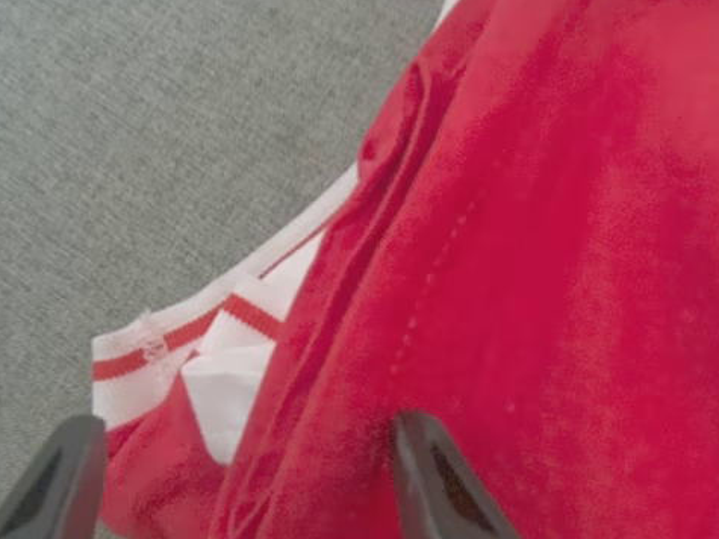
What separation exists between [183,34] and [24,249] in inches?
2.35

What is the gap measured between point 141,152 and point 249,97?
0.026m

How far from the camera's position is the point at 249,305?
5.37 inches

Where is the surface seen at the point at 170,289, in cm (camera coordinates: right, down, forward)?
(-3.9, 0.4, 15.0)

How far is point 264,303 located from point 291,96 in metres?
0.052

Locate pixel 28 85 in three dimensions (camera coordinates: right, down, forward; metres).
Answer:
(-0.076, -0.042, 0.174)

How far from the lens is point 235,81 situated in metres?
0.169

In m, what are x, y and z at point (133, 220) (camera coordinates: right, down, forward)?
(-0.048, -0.011, 0.158)

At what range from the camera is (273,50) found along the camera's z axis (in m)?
0.171

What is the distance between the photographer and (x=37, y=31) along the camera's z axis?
0.179m

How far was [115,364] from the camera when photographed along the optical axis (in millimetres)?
132

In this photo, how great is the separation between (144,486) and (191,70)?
0.093 meters

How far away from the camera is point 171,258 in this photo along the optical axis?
15.3 cm

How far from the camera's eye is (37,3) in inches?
7.19

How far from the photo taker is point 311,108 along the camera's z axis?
165 mm

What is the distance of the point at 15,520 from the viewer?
81 mm

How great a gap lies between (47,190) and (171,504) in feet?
0.258
